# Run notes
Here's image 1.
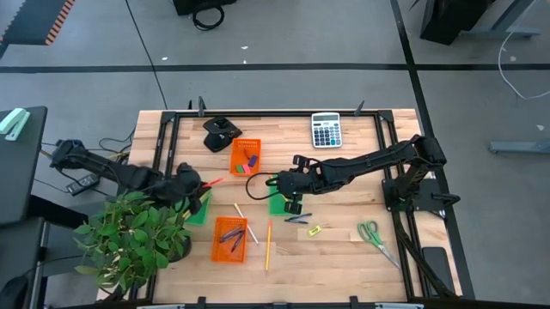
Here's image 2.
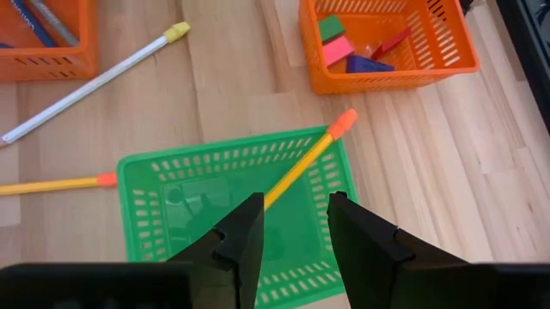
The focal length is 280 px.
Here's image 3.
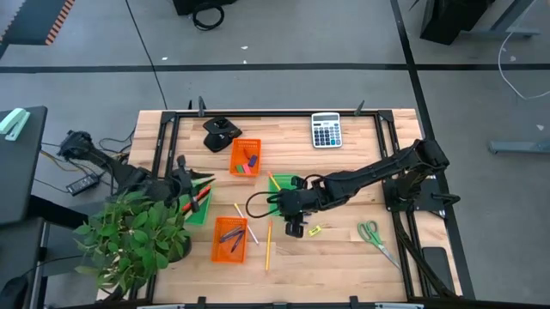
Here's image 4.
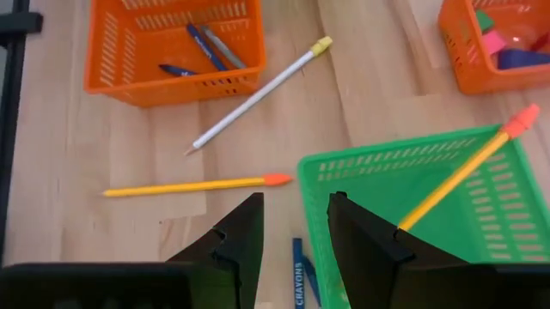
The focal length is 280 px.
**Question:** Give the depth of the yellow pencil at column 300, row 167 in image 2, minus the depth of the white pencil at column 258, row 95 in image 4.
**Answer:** -6.7 centimeters

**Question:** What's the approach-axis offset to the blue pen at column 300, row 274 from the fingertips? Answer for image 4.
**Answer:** 8.1 centimeters

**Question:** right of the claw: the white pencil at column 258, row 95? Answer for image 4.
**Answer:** No

